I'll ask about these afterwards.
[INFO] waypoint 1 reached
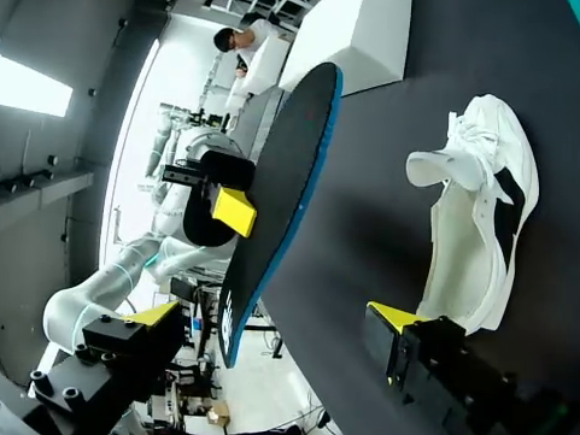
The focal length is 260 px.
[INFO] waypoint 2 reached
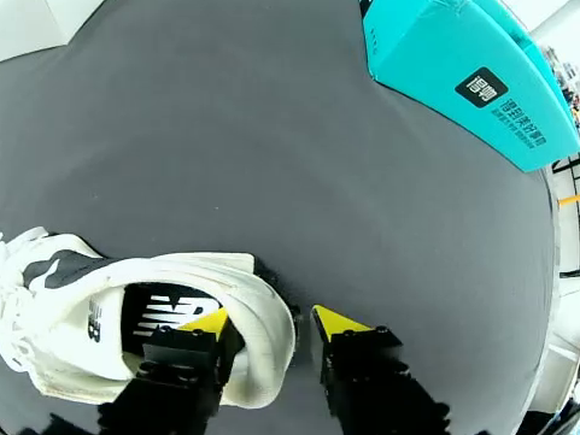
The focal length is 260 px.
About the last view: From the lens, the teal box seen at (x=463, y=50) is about 6.6 inches away.
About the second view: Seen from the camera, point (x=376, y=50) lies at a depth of 9.3 inches.
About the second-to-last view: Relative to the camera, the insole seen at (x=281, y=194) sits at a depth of 5.8 inches.
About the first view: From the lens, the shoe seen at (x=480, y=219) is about 6.9 inches away.
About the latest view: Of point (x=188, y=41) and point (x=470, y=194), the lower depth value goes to point (x=188, y=41).
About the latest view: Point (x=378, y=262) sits 8.6 inches from the camera.
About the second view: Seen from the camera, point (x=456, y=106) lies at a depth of 10.0 inches.
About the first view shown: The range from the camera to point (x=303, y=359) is 20.8 inches.
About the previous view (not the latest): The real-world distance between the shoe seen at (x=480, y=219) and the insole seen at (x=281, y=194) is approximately 6.9 inches.
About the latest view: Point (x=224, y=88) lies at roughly 8.3 inches from the camera.
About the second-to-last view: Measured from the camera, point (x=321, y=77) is 5.9 inches away.
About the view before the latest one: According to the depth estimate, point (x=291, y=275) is 26.7 inches from the camera.
